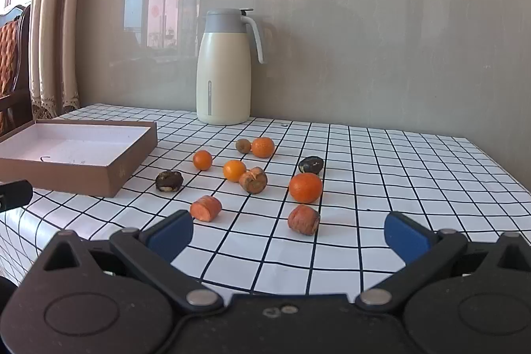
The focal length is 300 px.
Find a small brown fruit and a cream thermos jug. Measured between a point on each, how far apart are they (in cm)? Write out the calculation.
Small brown fruit: pixel (254, 180), depth: about 38.4 cm
Cream thermos jug: pixel (223, 71), depth: about 64.6 cm
Difference across the image: about 23.7 cm
Depth difference = 64.6 - 38.4 = 26.2 cm
Straight-line distance = sqrt(difference across the image^2 + depth difference^2) = sqrt(23.7^2 + 26.2^2) = 35.3 cm
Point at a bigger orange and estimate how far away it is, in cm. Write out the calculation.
Location: (304, 188)
Edge pixels: (288, 188), (322, 188)
Apparent size = 322 - 288 = 34 px
Real size: about 4.4 cm
Distance from the camera = focal length * real size / apparent size = 300 * 4.4 / 34 = 38.8 cm
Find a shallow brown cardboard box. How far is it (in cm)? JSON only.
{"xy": [93, 180], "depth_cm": 33.2}
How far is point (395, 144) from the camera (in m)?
0.626
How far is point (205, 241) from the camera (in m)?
0.291
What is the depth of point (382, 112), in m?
0.738
